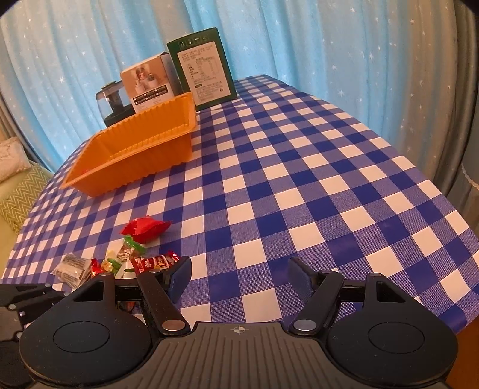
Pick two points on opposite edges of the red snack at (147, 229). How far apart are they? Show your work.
True size ≈ 2.8 cm
Opposite edges: (139, 217), (154, 239)
Size in pixels = √((154 − 139)² + (239 − 217)²) = 27 px
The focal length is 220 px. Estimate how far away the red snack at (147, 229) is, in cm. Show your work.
Depth = focal length × true size / size in pixels = 220 × 2.8 / 27 = 22.8 cm
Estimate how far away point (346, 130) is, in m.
0.316
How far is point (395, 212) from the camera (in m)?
0.190
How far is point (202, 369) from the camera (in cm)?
4.1
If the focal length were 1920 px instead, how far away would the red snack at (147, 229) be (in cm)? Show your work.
Depth = focal length × true size / size in pixels = 1920 × 2.8 / 27 = 199.1 cm
